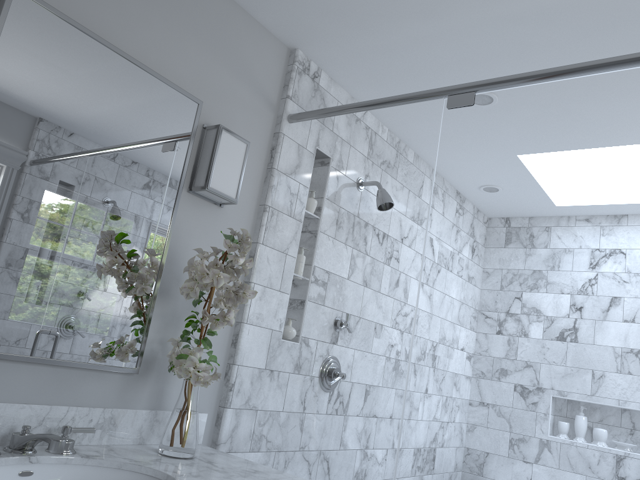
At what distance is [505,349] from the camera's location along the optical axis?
19.0 ft

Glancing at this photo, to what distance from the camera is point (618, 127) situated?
18.1 ft

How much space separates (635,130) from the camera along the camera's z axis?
5.46m

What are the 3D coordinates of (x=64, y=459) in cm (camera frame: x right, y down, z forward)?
(-68, 58, 148)

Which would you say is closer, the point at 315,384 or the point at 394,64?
the point at 394,64

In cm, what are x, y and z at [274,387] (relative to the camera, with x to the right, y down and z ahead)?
(-39, 129, 483)

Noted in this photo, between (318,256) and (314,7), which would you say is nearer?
(314,7)

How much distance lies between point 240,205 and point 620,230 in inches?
205

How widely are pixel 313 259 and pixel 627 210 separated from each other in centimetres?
346

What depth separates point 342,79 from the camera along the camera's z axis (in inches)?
103

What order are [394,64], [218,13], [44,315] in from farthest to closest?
[394,64], [218,13], [44,315]

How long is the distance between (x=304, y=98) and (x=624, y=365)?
4.37 meters

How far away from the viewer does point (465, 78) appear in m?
2.44

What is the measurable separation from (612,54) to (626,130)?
154 inches

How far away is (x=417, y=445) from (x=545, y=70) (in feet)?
13.2

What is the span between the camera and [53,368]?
160 centimetres

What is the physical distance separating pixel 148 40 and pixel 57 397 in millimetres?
1170

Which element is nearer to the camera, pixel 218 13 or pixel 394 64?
pixel 218 13

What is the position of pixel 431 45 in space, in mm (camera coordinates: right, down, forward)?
(453, -788, 2249)

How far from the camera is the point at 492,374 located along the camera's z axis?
224 inches

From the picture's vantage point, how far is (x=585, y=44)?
208cm

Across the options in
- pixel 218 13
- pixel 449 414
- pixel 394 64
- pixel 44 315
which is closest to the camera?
pixel 44 315

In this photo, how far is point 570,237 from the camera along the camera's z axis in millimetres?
6208
